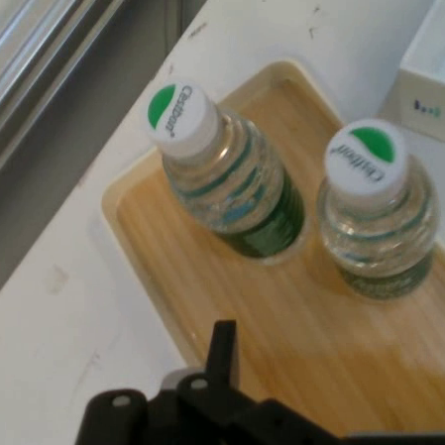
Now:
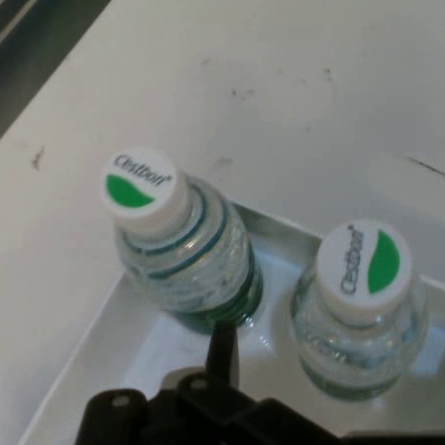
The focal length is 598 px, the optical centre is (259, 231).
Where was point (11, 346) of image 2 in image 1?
[345, 19]
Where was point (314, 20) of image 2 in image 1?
out of view
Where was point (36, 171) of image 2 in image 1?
out of view
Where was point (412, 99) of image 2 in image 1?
out of view
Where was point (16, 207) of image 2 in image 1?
out of view
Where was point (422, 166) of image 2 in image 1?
out of view
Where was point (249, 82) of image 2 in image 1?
out of view
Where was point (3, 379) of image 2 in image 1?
[341, 44]
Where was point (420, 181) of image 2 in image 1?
out of view
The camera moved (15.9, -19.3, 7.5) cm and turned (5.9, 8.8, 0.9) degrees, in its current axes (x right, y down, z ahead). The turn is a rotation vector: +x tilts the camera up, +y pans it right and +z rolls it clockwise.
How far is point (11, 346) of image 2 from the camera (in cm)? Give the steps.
Match in image 1: (345, 19)
Lens distortion: small
With the camera's turn undone = (345, 19) rotated by (-5.9, -8.8, -0.9) degrees = (249, 87)
Shift in y = 87 - 346 = -259 px
Pixels from centre = 87 - 231 = -144 px
Depth = (focal length × move down - pixels from centre × move ahead) / shift = (598 × (-19.3) - (-144) × 7.5) / (-259) = (-11541.4 - (-1080)) / (-259) = -10461.4 / (-259) = 40.4 cm
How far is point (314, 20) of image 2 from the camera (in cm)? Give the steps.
Match in image 1: out of view, so can't triangulate
Estimated depth ≈ 46.9 cm
